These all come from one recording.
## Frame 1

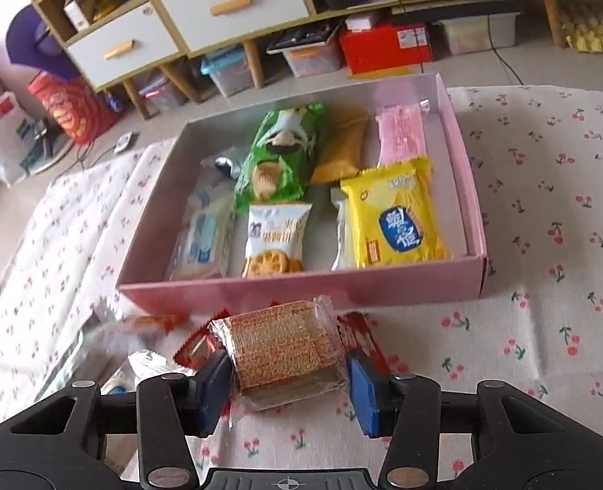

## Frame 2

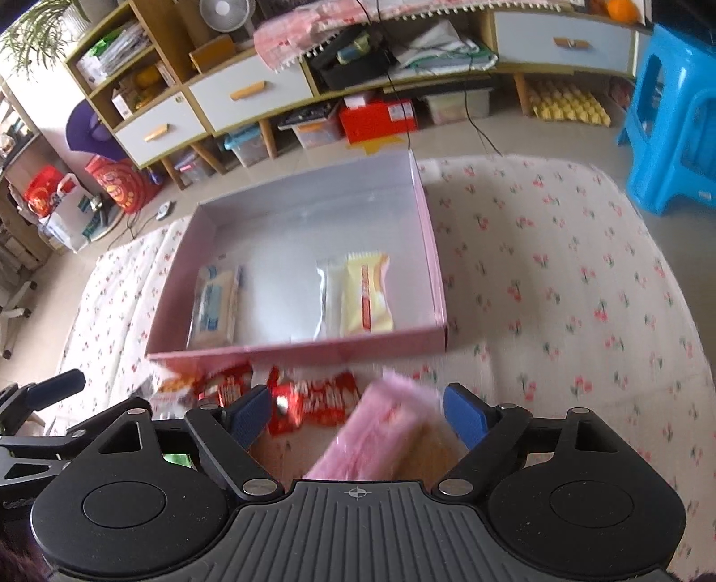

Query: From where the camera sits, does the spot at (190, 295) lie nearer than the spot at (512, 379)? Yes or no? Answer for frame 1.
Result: No.
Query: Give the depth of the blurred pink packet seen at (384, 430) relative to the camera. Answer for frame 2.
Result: I'd estimate 17.7 cm.
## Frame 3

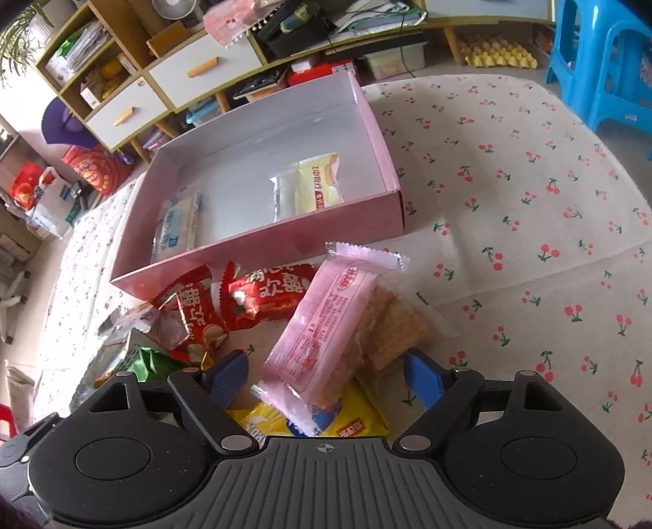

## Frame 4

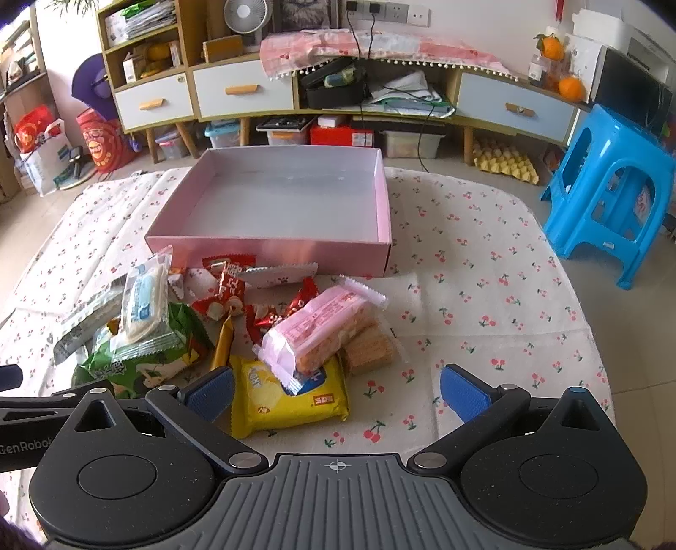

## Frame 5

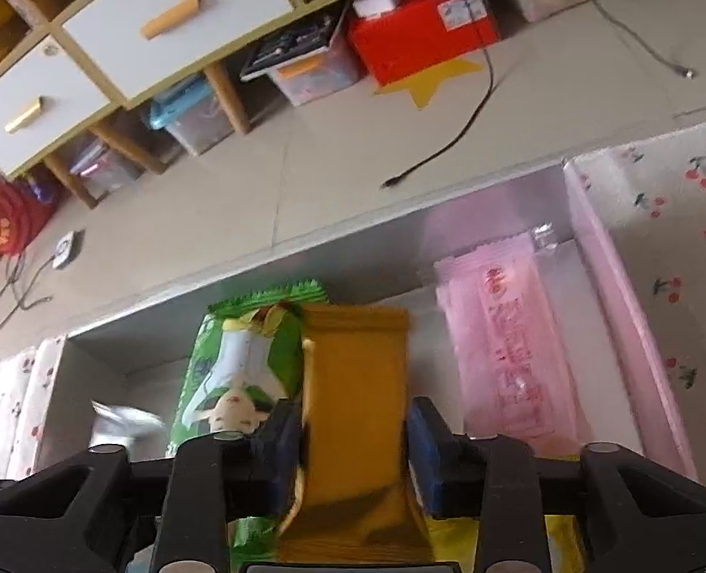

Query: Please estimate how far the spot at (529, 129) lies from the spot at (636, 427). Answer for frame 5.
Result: About 62.8 cm.
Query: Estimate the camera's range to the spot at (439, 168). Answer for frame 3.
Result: About 22.7 cm from the camera.
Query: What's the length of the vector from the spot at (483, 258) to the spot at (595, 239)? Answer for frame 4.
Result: Around 69.4 cm.
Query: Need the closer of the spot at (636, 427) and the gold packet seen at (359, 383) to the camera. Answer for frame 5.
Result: The gold packet seen at (359, 383) sits closer.
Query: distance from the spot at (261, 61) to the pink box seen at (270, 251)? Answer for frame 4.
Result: Around 90.6 cm, point to point.
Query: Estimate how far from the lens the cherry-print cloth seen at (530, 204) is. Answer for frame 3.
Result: Estimated at 18.6 cm.
